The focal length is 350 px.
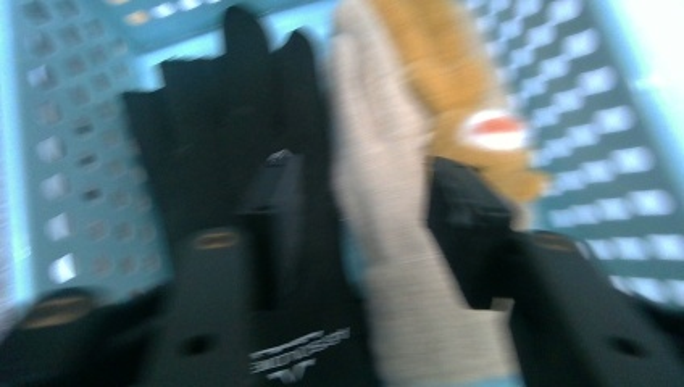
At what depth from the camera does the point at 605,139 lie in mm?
127

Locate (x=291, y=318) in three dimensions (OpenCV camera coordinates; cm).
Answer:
(-2.1, 5.1, 14.2)

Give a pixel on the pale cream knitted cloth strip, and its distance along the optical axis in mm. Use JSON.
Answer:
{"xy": [387, 242], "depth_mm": 153}

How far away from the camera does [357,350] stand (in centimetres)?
14.8

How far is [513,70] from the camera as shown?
168 mm

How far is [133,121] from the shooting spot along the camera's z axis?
0.534ft

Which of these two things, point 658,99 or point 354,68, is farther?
point 354,68

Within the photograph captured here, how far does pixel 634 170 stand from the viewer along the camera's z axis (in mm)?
119

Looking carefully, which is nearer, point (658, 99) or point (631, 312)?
point (631, 312)

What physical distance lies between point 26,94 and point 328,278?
13.4 cm

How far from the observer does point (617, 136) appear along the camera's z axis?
0.403ft

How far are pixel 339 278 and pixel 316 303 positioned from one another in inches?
0.64

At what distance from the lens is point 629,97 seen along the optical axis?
4.52 inches

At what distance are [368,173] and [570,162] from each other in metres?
0.09

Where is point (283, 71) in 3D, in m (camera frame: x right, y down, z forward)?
(-0.028, -0.059, 0.169)

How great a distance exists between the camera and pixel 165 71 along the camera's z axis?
16.4cm

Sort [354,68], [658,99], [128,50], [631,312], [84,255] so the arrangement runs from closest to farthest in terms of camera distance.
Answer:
[631,312]
[658,99]
[84,255]
[354,68]
[128,50]

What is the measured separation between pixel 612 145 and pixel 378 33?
0.11 meters
